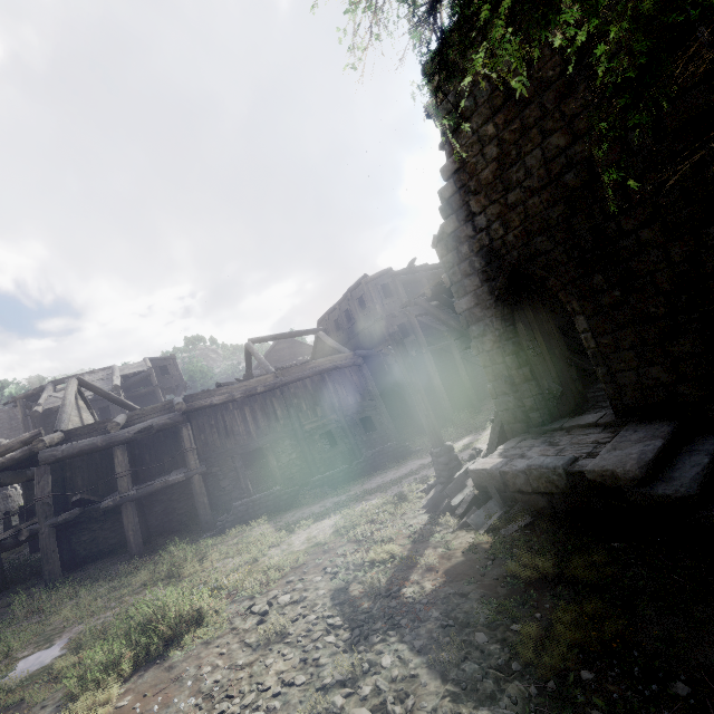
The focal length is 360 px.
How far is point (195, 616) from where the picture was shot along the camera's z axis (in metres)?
6.34

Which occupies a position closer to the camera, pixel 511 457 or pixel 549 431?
pixel 511 457

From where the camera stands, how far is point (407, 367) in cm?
1035

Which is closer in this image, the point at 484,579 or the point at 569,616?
the point at 569,616

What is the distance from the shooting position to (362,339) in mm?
24781

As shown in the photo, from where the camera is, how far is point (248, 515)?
12945 millimetres

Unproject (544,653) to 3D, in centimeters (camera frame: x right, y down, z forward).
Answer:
(194, 306, 369)

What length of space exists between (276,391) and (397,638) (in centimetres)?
1442

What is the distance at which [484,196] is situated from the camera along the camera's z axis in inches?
343

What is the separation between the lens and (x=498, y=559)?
5914mm

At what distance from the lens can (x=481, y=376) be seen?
2744 cm

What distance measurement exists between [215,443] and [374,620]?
42.9 ft

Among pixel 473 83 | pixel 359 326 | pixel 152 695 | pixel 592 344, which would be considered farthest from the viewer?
pixel 359 326

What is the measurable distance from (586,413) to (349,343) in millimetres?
18535

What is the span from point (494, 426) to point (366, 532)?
4.85 meters

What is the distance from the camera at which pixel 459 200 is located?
30.4ft

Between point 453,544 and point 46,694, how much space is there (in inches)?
277

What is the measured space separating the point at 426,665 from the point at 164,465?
14524 mm

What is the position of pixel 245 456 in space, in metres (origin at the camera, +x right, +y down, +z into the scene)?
(-7.92, 7.12, 25.47)

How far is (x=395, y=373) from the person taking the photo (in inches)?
835

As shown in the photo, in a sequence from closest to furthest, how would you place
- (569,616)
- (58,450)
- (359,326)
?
(569,616), (58,450), (359,326)

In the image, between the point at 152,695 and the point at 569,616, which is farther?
the point at 152,695

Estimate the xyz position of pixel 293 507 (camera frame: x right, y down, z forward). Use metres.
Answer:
(-2.34, 5.57, 13.26)
